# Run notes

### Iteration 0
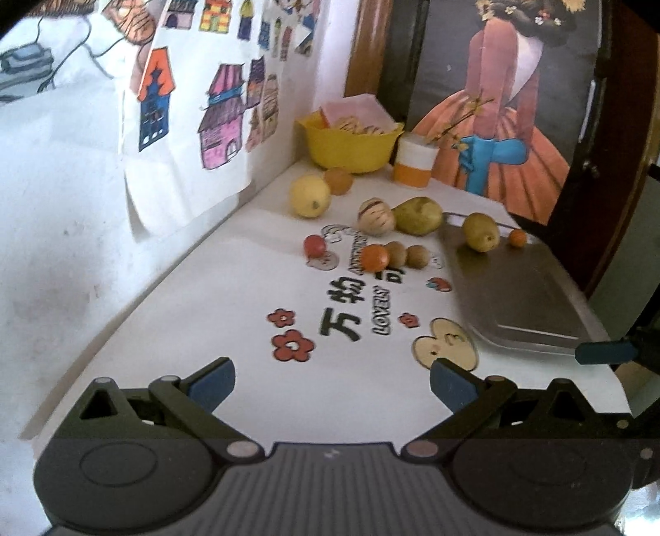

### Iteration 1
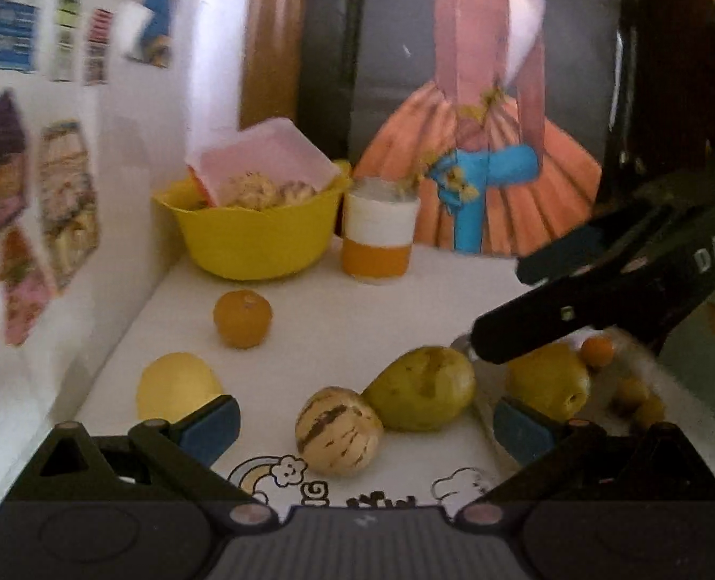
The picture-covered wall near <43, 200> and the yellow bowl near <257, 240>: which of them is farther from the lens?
The yellow bowl, it's more distant.
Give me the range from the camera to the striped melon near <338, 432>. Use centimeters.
18.4 centimetres from the camera.
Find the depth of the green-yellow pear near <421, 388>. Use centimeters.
It's roughly 21.9 centimetres from the lens.
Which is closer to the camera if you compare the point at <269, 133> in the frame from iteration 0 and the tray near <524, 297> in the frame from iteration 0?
That would be the tray near <524, 297> in the frame from iteration 0.
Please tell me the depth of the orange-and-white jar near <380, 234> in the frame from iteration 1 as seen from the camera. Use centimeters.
About 41.2 centimetres.
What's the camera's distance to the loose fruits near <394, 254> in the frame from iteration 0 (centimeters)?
Around 31.3 centimetres.
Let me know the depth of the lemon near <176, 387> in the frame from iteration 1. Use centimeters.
18.4 centimetres, roughly.
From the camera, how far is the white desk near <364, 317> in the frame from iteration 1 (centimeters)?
Depth: 36.8 centimetres.
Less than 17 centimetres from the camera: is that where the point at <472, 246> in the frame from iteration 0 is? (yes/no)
No
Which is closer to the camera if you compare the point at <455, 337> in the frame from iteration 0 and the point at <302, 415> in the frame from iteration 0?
Looks like the point at <302, 415> in the frame from iteration 0.
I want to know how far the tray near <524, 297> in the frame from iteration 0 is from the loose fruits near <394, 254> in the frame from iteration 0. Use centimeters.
Best guess: 17.5 centimetres.
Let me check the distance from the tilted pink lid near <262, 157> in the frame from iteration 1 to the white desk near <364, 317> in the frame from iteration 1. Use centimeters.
Close to 19.7 centimetres.
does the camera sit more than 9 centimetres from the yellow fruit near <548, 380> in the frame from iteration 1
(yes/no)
Yes
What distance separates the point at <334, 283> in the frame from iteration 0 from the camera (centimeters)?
Around 28.4 centimetres.
